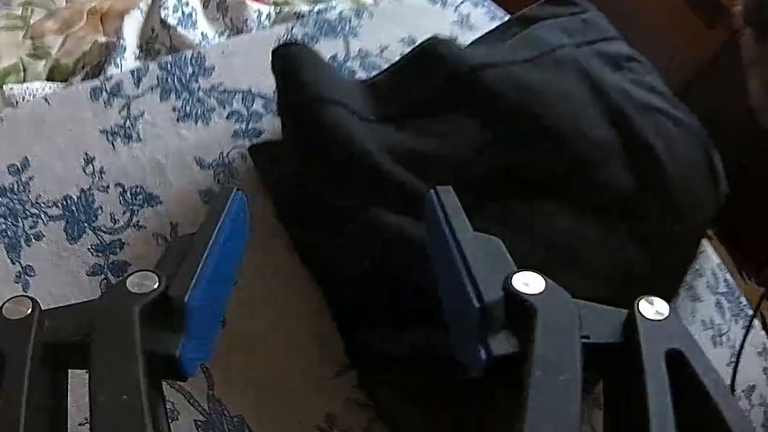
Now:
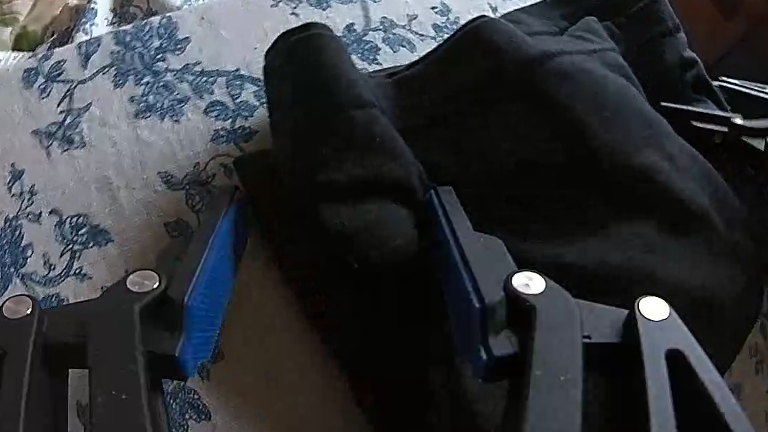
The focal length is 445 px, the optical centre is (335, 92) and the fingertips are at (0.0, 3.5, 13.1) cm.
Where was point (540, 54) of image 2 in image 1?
[479, 64]
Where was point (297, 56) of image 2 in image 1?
[283, 71]
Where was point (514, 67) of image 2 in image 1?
[461, 75]
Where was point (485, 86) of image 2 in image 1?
[440, 92]
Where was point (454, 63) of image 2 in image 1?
[413, 74]
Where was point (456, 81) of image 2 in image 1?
[416, 88]
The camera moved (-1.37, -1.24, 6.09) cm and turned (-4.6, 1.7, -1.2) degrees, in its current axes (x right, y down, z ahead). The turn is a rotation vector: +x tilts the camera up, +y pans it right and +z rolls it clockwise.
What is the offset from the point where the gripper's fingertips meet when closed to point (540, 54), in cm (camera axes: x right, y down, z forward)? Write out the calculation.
Same point in image 1: (479, 64)
Lens distortion: too large to triangulate
Estimated depth ≈ 14.7 cm
Right of the camera ≈ 7.4 cm
Down from the camera ≈ -1.4 cm
From the fingertips = (right, down, depth) − fingertips = (7.4, -1.4, 14.7) − (0.0, 3.5, 13.1) = (7.4, -4.9, 1.6) cm
Between the fingers? no
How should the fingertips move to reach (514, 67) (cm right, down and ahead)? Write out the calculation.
Same point in image 1: (461, 75)
Lens distortion: too large to triangulate
Estimated depth ≈ 14.8 cm
Right of the camera ≈ 6.3 cm
Down from the camera ≈ -0.9 cm
From the fingertips = (right, down, depth) − fingertips = (6.3, -0.9, 14.8) − (0.0, 3.5, 13.1) = (6.3, -4.4, 1.7) cm
Between the fingers? no
